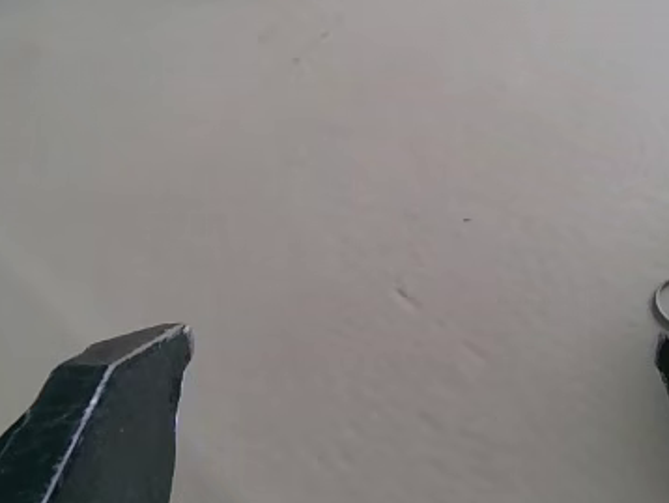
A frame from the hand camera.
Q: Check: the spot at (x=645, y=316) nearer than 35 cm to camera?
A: yes
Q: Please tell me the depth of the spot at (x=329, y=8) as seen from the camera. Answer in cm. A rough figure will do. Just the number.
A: 28
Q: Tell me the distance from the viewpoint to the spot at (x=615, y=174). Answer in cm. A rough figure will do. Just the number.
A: 21
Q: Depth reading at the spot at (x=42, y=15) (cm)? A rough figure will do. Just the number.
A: 31
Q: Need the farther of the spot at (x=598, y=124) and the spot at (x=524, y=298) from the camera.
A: spot at (x=598, y=124)
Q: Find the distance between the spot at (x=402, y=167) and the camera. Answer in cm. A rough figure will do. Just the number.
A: 23
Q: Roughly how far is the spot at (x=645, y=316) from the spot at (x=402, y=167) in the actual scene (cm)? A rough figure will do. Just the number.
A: 8
